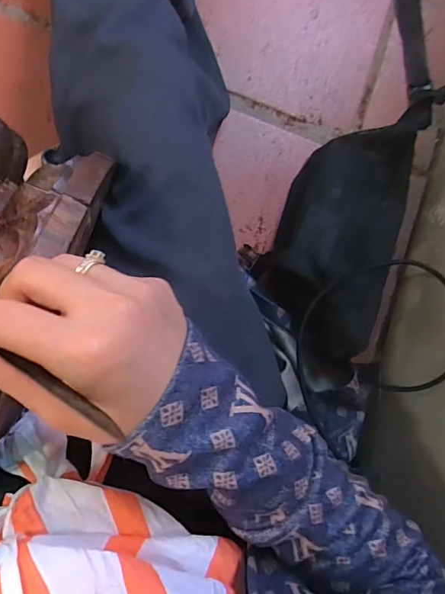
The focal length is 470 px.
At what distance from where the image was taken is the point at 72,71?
39.4cm

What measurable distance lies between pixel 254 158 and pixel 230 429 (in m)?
0.425

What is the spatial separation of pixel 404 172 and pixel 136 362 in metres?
0.459

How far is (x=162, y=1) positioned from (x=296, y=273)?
29.6 centimetres

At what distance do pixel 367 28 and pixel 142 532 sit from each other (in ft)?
2.033

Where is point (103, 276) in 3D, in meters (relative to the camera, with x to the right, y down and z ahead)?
(-0.055, -0.009, 0.216)

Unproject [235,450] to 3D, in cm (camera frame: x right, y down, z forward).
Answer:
(0.6, 7.4, 22.8)

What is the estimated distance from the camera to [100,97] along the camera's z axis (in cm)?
37.2

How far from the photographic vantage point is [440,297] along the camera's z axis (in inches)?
19.92

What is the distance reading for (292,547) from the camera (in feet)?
0.861

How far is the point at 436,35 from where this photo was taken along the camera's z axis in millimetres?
605

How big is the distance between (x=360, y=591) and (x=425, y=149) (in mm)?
532

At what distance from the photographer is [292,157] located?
1.910 ft

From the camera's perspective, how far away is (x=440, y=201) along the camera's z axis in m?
0.569

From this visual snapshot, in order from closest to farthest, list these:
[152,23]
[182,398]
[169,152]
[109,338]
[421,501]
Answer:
[109,338] < [182,398] < [169,152] < [152,23] < [421,501]

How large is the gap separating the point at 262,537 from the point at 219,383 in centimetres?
9.6

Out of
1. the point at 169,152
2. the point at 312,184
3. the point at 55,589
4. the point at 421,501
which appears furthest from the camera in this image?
the point at 312,184

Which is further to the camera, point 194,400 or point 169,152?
point 169,152

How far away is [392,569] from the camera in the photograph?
0.279 m

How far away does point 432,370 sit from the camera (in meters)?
0.499

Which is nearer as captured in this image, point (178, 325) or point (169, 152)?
point (178, 325)

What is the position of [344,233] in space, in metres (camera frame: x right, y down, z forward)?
(0.138, -0.071, 0.530)

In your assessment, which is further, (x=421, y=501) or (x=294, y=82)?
(x=294, y=82)
